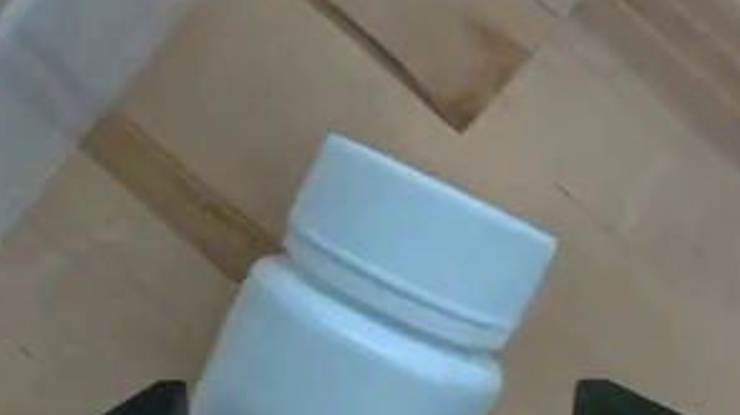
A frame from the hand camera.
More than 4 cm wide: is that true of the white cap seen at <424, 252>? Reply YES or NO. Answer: NO
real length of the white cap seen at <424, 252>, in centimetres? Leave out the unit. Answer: 3.4
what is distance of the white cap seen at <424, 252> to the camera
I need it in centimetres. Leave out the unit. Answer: 10.3
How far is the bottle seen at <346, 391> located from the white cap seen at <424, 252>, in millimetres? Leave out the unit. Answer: 20
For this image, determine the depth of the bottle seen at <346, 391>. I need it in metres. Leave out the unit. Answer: 0.105
